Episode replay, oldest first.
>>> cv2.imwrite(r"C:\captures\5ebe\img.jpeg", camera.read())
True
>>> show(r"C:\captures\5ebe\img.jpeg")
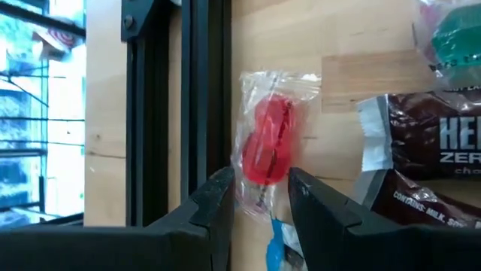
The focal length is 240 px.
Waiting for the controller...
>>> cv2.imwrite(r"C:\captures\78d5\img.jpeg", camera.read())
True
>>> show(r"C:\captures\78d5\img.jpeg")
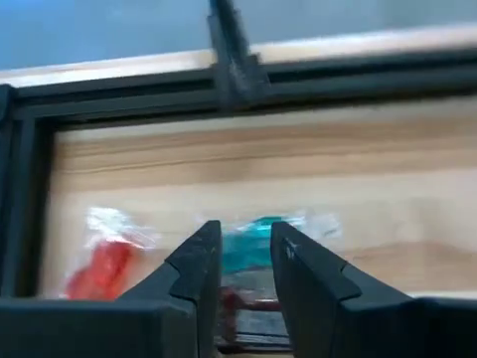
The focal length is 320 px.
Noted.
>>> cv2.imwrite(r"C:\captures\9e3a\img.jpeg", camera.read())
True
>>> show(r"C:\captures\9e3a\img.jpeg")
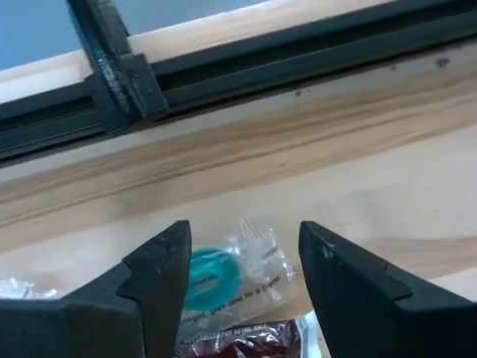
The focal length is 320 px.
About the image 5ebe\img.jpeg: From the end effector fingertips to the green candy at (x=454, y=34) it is 3 inches.
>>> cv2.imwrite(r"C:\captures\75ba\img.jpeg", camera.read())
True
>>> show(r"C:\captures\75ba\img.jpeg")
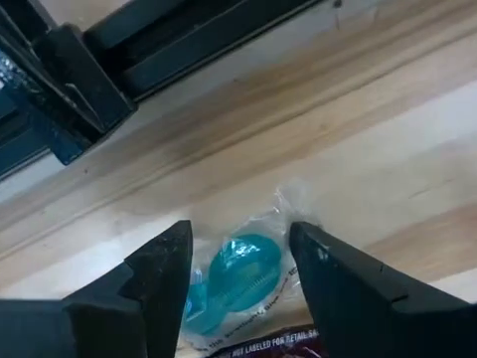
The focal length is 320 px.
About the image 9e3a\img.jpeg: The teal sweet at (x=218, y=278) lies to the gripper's left.
